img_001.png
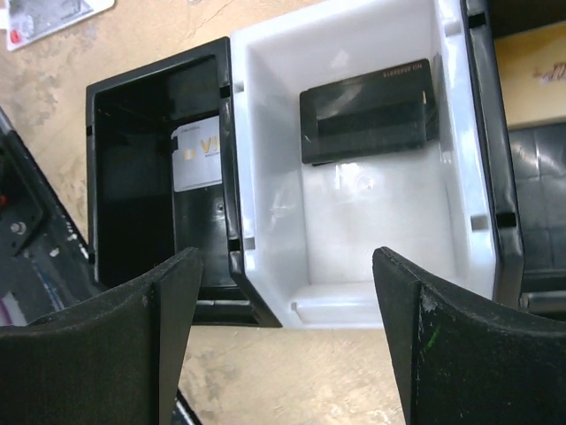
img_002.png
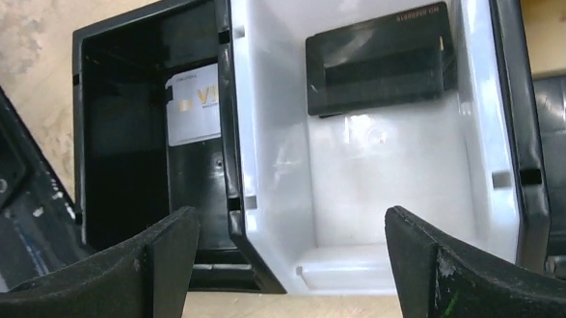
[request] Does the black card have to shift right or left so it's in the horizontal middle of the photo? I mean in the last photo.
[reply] left
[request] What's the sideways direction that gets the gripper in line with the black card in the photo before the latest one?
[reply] right
